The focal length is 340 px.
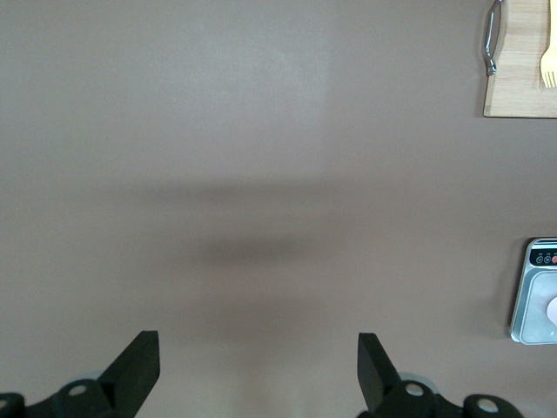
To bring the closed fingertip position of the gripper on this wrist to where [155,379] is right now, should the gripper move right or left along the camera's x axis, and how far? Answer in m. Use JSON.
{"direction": "left", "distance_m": 0.046}

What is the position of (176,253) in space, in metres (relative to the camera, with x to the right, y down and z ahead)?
(-0.167, 0.065, 0.535)

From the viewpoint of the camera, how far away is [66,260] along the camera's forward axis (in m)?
0.521

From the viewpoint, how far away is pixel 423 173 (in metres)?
0.536

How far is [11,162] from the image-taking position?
47.6 centimetres

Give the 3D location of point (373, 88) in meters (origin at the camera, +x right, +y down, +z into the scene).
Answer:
(0.136, -0.183, 0.494)

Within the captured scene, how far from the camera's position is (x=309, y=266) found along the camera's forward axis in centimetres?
56.1

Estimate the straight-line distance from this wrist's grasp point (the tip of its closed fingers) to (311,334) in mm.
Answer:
462

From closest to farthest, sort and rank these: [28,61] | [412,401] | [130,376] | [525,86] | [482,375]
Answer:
[412,401] → [130,376] → [28,61] → [525,86] → [482,375]

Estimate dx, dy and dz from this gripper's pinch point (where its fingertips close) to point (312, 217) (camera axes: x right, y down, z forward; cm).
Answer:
(6.1, -5.5, 37.5)

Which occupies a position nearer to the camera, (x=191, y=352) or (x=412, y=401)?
(x=412, y=401)

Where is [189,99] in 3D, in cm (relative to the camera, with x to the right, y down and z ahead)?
(-13.0, -16.0, 47.6)

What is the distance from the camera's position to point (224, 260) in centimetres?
54.5

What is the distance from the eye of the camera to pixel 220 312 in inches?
22.38

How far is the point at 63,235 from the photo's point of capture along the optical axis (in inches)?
20.10

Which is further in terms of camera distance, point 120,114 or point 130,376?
point 120,114

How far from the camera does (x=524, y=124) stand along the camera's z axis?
0.530 metres

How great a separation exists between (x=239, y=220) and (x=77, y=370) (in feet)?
1.271

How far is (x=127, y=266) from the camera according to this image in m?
0.533

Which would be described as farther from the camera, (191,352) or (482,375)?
(482,375)

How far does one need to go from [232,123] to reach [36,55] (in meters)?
0.271

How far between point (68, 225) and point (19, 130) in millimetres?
146

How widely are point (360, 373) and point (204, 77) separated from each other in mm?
440

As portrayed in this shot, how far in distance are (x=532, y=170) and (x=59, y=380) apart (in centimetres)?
87.2

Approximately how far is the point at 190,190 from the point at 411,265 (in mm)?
387

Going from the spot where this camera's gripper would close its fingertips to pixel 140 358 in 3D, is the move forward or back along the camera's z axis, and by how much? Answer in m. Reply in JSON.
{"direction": "back", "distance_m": 0.034}

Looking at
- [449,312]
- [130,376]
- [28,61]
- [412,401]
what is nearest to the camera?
[412,401]
